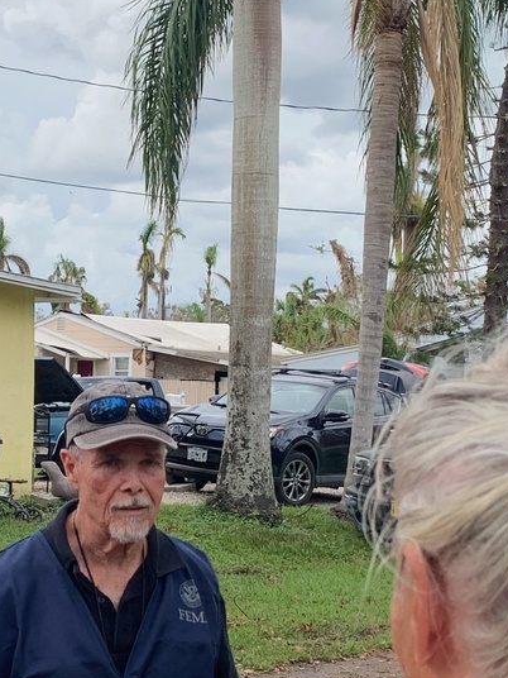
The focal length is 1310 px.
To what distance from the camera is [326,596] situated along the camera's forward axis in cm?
1192

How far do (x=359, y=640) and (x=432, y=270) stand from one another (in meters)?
7.80

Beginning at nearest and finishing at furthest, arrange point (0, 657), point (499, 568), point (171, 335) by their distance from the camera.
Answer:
1. point (499, 568)
2. point (0, 657)
3. point (171, 335)

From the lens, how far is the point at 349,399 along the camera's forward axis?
20.2 m

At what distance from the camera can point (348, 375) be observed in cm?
2104

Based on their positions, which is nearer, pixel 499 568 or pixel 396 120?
pixel 499 568

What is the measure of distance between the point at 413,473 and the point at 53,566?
6.17ft

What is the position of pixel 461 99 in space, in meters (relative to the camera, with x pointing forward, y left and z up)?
(13.60, -2.08, 2.42)

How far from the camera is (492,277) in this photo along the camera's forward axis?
67.3ft

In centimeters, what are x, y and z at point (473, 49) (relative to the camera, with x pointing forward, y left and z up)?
(1432, -231, 307)

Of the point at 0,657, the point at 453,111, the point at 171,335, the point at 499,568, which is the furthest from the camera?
the point at 171,335

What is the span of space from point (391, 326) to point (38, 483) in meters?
15.5

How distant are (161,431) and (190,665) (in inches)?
25.3

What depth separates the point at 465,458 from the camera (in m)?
1.24

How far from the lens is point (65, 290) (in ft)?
60.5

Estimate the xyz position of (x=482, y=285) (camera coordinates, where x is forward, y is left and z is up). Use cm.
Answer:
(3202, -539, 127)

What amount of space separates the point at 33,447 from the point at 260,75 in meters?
6.63

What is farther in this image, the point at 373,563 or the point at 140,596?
the point at 140,596

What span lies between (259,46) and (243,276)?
2.41 m

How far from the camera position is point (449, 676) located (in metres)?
1.24

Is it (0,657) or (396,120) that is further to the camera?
(396,120)

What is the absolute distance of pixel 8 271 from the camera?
694 inches

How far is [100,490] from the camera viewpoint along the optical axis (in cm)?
315
